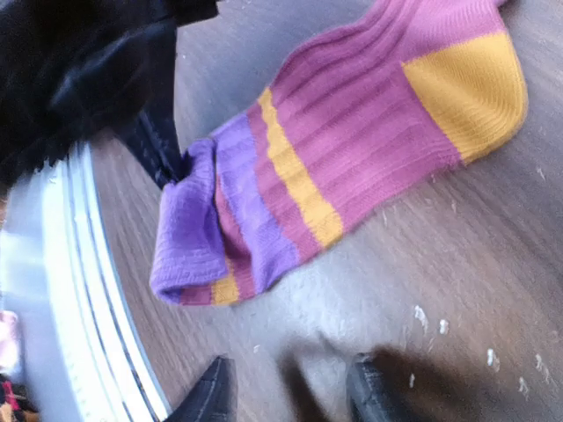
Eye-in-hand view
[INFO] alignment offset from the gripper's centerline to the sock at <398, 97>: 4.3cm to the right / 8.5cm up.
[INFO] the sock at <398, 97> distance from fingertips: 10.9cm.
